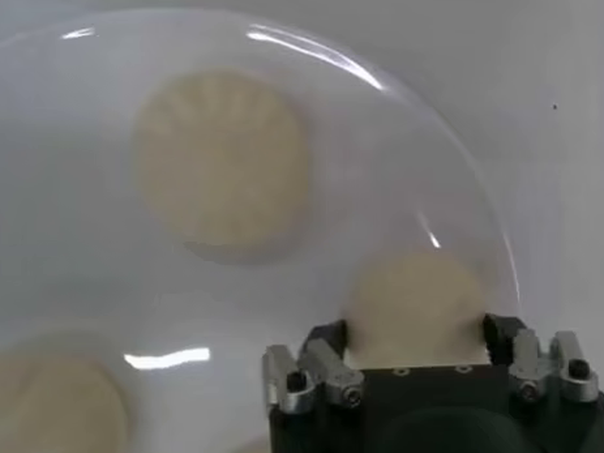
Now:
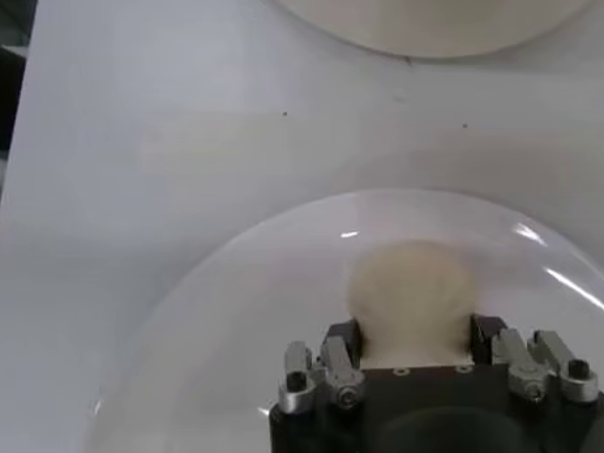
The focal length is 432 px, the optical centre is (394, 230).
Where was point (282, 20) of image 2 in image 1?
out of view
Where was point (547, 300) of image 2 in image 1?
[384, 144]
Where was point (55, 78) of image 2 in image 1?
out of view
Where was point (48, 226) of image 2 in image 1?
out of view
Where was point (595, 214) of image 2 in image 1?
[435, 67]
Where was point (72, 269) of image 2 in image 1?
out of view
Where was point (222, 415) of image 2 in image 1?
out of view
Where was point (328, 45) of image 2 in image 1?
out of view
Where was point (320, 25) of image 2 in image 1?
out of view
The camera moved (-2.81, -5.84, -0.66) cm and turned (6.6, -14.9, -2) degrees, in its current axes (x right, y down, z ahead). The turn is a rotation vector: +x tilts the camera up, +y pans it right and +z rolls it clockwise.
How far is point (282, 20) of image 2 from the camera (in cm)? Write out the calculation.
Same point in image 1: out of view, so can't triangulate
Depth by eye ~ 27.1 cm
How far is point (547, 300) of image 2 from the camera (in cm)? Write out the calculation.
Same point in image 1: (384, 144)
Lens distortion: small
Without the rotation = (384, 144) rotated by (-6.6, 14.9, 2) degrees = (500, 195)
Shift in y = 195 - 300 = -105 px
Pixels from centre = 195 - 230 = -35 px
Depth = (focal length * move down - pixels from centre * move ahead) / shift = (432 * (-5.84) - (-35) * (-0.66)) / (-105) = (-2522.88 - 23.1) / (-105) = -2545.98 / (-105) = 24.2 cm
